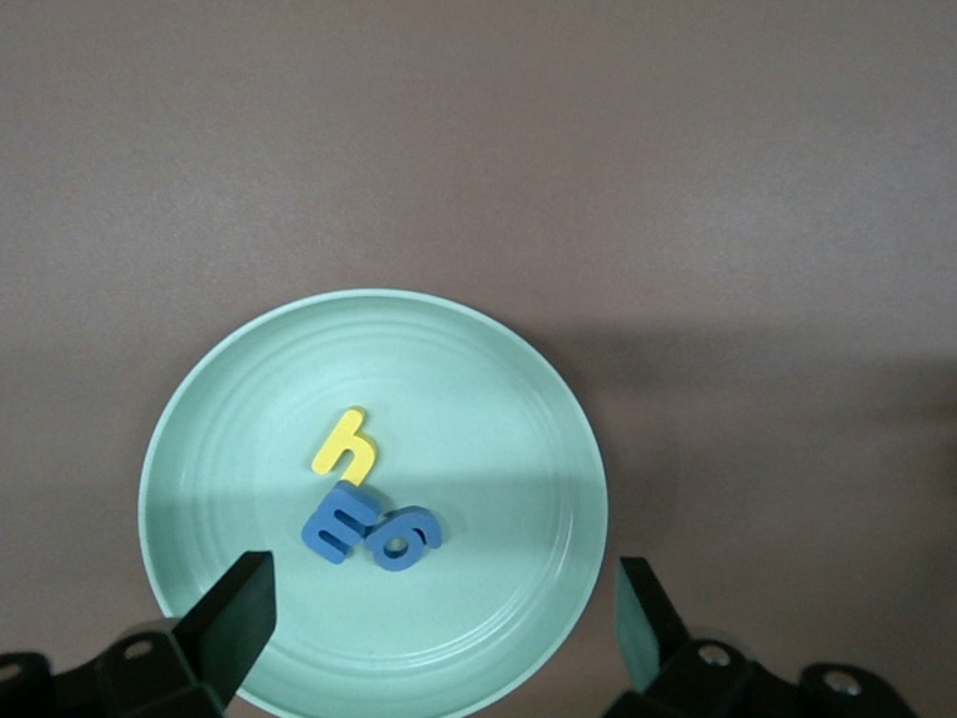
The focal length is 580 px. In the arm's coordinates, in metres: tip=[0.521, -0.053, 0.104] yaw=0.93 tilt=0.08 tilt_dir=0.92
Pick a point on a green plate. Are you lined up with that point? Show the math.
Green plate: at (483, 434)
Going straight down, the gripper lands at: (443, 478)
Offset right in the image: about 0.019 m
Offset up in the image: about 0.021 m
Image right, in the arm's axes = (cos(yaw), sin(yaw)) = (cos(0.93), sin(0.93)) = (0.598, 0.802)
Image up, in the arm's axes = (-sin(yaw), cos(yaw)) = (-0.802, 0.598)
Move = offset right * image right + offset up * image up = 0.019 * (0.598, 0.802) + 0.021 * (-0.802, 0.598) = (-0.005, 0.028) m
New position = tip + move = (0.521, -0.053) + (-0.005, 0.028) = (0.516, -0.025) m
Length of the move = sqrt((-0.005)^2 + 0.028^2) = 0.028 m
Lined up (within 0.02 m)? 0.028 >= 0.02, so no
